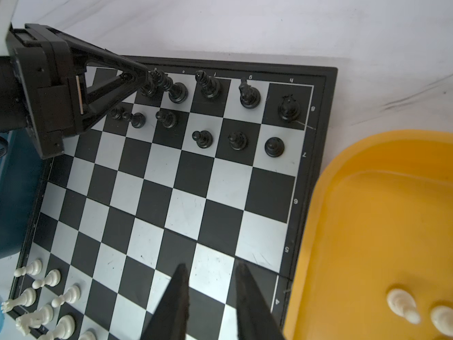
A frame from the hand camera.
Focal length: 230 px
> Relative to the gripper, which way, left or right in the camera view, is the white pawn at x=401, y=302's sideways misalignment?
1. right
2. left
1
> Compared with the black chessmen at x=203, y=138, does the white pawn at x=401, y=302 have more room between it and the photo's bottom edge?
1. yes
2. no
2
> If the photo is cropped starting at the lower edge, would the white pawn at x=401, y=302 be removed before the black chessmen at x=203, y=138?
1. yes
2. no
1
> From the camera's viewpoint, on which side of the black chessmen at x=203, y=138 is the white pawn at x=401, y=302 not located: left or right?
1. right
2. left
2
